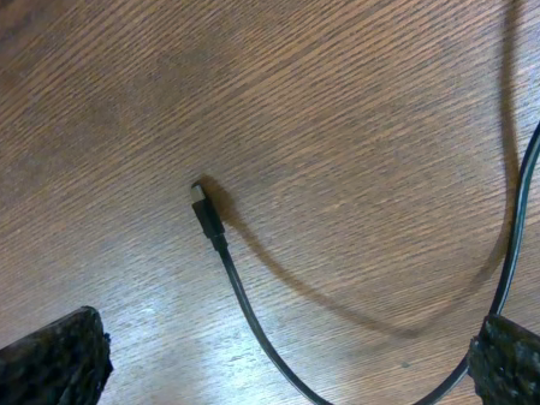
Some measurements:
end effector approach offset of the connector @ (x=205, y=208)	8.7 cm
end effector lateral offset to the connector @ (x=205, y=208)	left 4.1 cm
